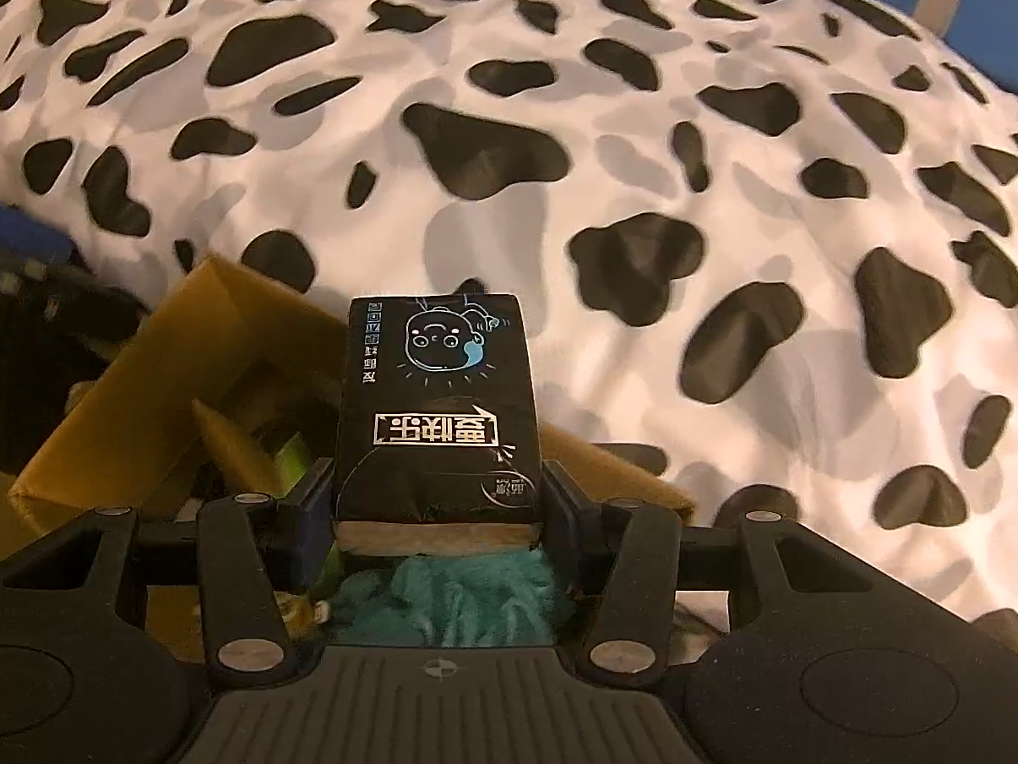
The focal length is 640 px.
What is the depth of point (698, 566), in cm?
8.6
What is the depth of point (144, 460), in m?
0.309
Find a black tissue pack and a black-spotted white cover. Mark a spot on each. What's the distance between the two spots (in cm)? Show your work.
Black tissue pack: at (438, 402), depth ≈ 13.9 cm
Black-spotted white cover: at (532, 116), depth ≈ 38.2 cm
Difference across the image ≈ 15.9 cm
Depth difference = 38.2 - 13.9 = 24.3 cm
Straight-line distance = √(difference across the image² + depth difference²) = √(15.9² + 24.3²) = 29.0 cm
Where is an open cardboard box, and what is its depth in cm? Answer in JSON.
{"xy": [143, 402], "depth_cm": 29.5}
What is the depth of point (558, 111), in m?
0.384
